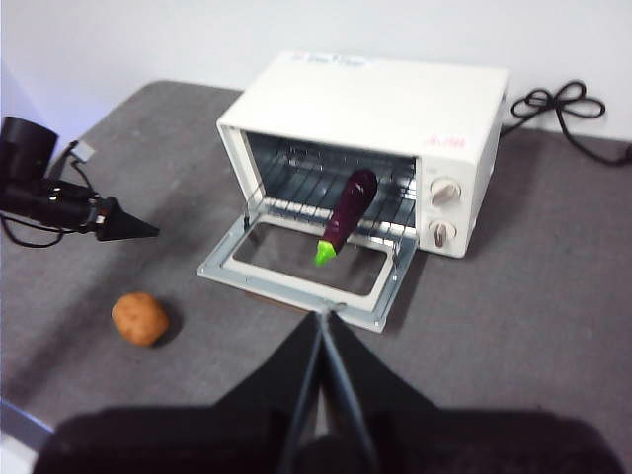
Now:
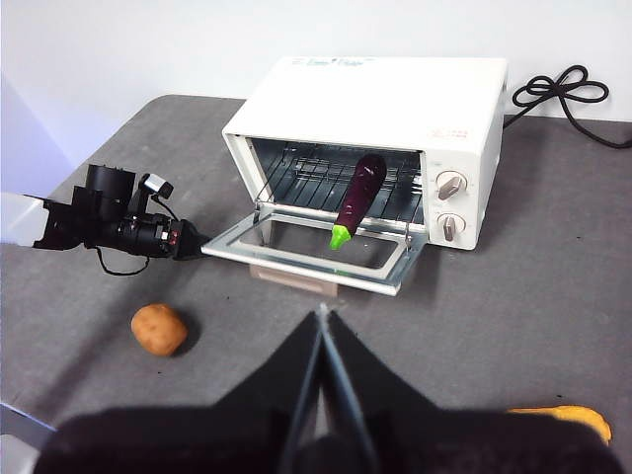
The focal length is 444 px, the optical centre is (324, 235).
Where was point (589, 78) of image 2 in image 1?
[587, 94]
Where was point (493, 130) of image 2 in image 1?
[490, 140]
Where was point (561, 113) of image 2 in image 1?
[557, 126]
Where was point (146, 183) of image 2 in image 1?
moved
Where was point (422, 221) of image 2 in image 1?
[413, 225]
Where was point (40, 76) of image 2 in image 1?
[33, 52]
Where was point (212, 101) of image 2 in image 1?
[208, 90]
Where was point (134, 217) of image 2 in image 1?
moved
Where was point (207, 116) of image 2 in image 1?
[202, 104]
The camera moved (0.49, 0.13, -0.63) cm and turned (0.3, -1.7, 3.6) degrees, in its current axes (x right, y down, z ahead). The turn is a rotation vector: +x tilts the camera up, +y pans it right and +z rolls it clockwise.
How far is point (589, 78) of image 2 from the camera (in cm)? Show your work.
Same point in image 1: (587, 94)
Lens distortion: small
With the camera's turn undone = (587, 94) rotated by (-0.3, 1.7, -3.6) degrees = (595, 77)
Shift in x = 595 − 589 = 6 px, too small to triangulate
Estimated depth ≈ 74.9 cm
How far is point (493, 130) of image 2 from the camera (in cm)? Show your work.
Same point in image 1: (490, 140)
Lens distortion: small
With the camera's turn undone = (490, 140) rotated by (-0.3, 1.7, -3.6) degrees = (499, 131)
Shift in x = 499 − 493 = 6 px, too small to triangulate
Estimated depth ≈ 57.7 cm
